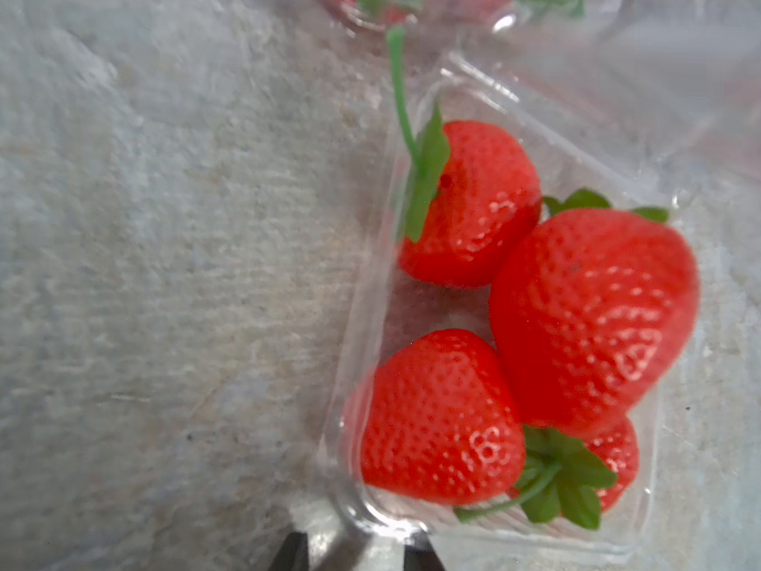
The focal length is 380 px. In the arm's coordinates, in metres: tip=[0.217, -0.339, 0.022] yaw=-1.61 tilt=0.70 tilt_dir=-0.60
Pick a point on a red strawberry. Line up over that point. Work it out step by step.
Red strawberry: at (442, 440)
Where the gripper would land: (342, 531)
Offset right in the picture ≈ 0.012 m
Offset up in the picture ≈ 0.026 m
Picture right, in the arm's axes = (cos(yaw), sin(yaw)) = (cos(-1.61), sin(-1.61)) = (-0.039, -0.999)
Picture up, in the arm's axes = (-sin(yaw), cos(yaw)) = (0.999, -0.039)
Move = offset right * picture right + offset up * picture up = 0.012 * (-0.039, -0.999) + 0.026 * (0.999, -0.039) = (0.026, -0.013) m
Goal = tip + move = (0.217, -0.339) + (0.026, -0.013) = (0.243, -0.352) m
Distance to move = sqrt(0.026^2 + (-0.013)^2) = 0.029 m
Lined up already (within 0.02 m)? 0.029 >= 0.02, so no
